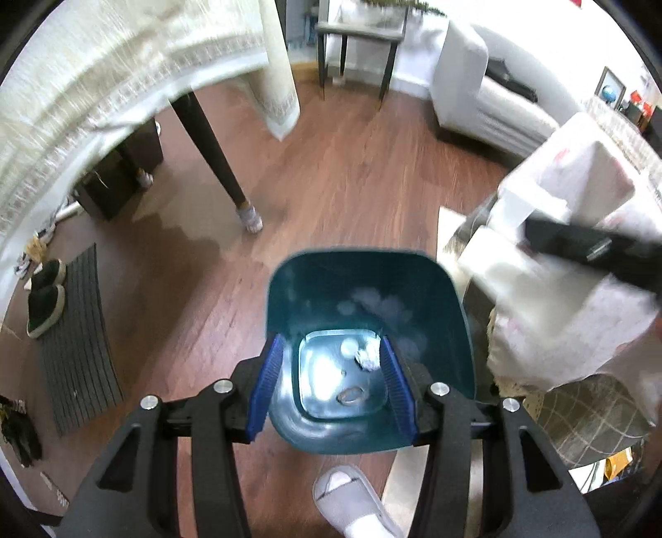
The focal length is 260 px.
Q: For this image, determine the depth of the teal trash bin. I need it in inches. Don't guess: give 'can't see it' if it isn't shown.
A: 13.1
